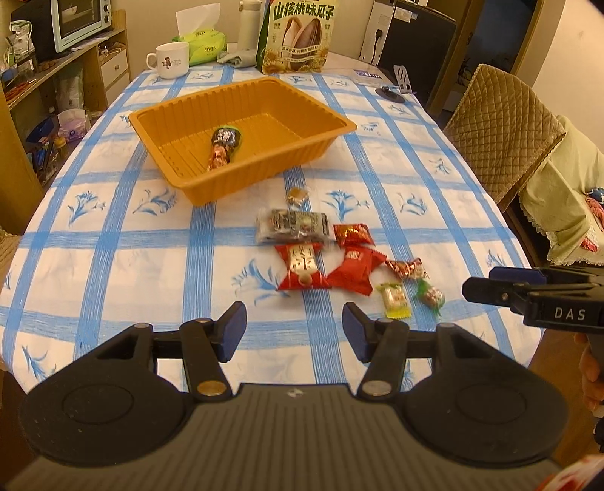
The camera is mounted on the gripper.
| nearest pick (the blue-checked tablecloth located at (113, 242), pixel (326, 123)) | blue-checked tablecloth located at (113, 242) |
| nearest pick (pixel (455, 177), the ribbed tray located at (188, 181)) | ribbed tray located at (188, 181) |
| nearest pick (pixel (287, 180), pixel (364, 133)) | pixel (287, 180) |
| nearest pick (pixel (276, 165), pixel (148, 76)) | pixel (276, 165) |
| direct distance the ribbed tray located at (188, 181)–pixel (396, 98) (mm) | 640 |
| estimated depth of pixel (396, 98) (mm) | 658 |
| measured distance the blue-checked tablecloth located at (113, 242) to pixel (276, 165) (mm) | 224 |
